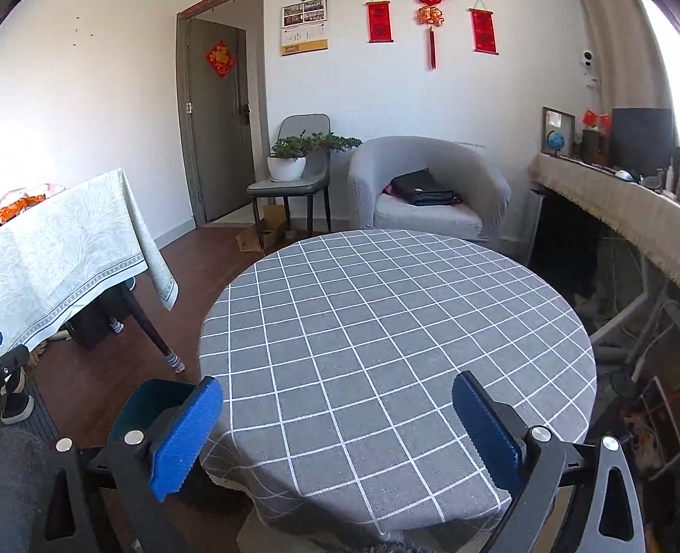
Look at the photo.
Pixel [391, 522] closer than pixel [232, 496]?
=> Yes.
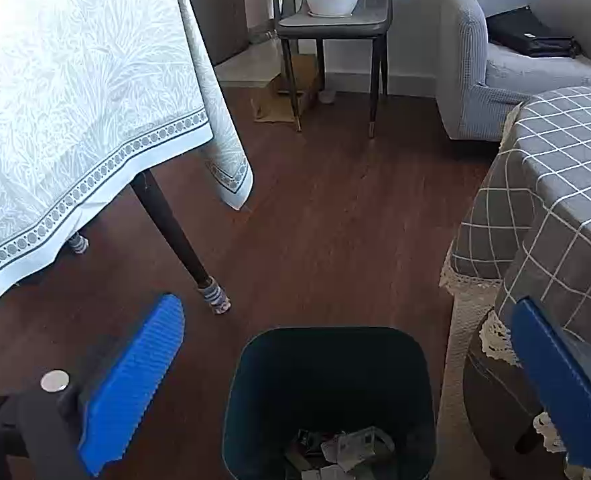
Pixel [145, 17] closer than pixel [33, 210]?
=> No.
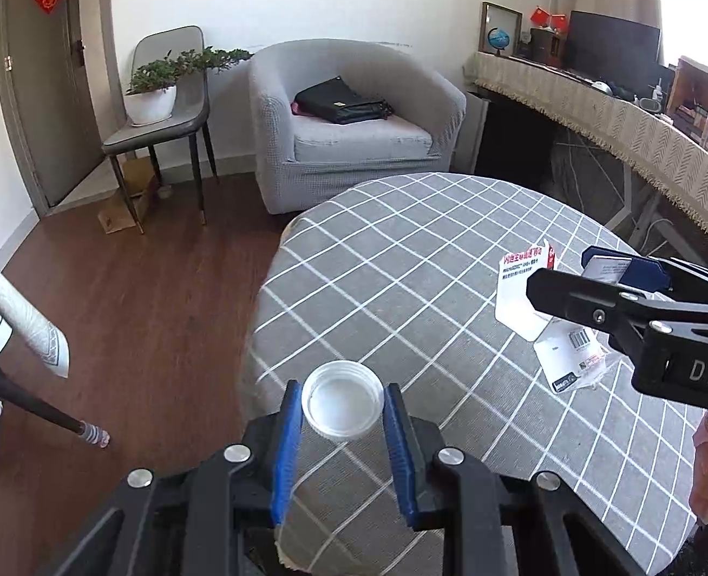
Pixel [392, 521] closer than pixel [292, 267]?
=> Yes.
